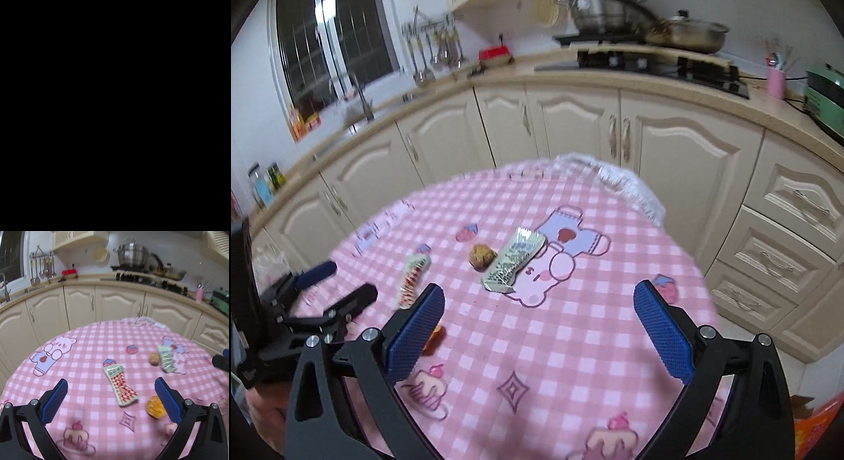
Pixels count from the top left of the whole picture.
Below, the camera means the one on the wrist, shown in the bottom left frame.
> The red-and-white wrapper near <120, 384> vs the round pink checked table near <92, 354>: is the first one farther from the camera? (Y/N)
N
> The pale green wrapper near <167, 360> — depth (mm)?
Its depth is about 214 mm.
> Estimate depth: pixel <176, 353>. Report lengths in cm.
Pixel <176, 353> sits about 24.2 cm away.
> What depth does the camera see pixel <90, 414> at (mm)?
I'd estimate 130 mm.
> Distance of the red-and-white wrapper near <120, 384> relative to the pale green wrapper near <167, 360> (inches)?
Looks like 4.6 in.
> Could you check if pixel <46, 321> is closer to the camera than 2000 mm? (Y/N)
Y
